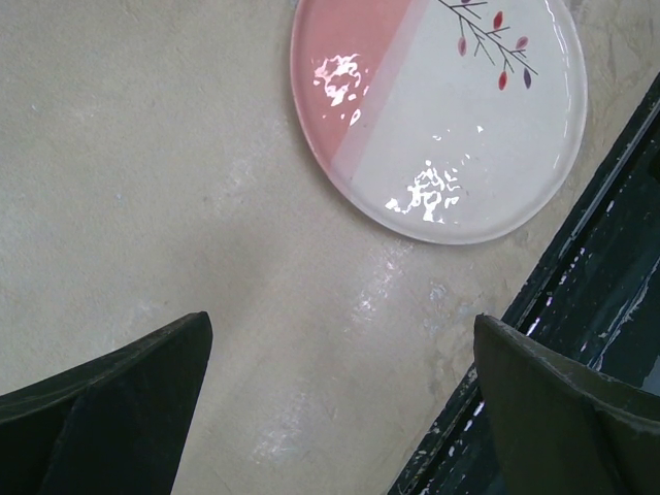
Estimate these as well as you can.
more remote of point <38, 305> and point <430, 288> - Point <430, 288>
the black base rail @ <631, 258> depth - 13 inches
distant one of point <40, 167>, point <449, 267> - Point <449, 267>
Euclidean distance point <40, 167> to the black base rail @ <631, 258> - 16 inches
estimated depth of point <545, 362> - 4 inches
depth at point <504, 87> - 12 inches
distance from camera to point <484, 24> - 12 inches
